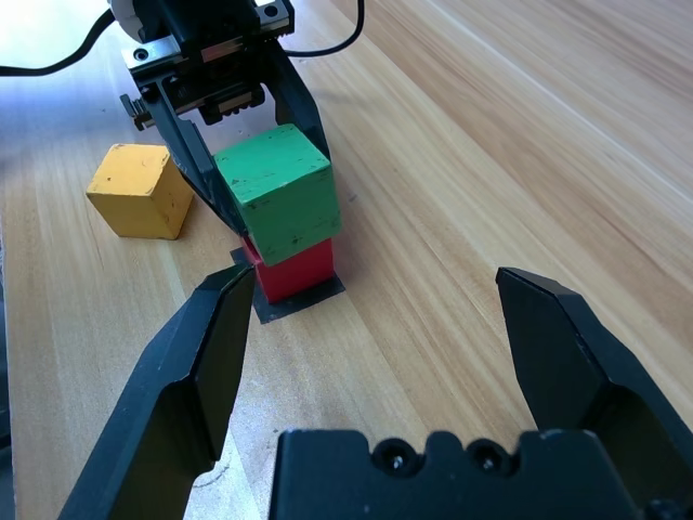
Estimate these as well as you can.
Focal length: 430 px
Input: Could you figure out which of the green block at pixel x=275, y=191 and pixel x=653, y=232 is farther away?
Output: It would be pixel x=653, y=232.
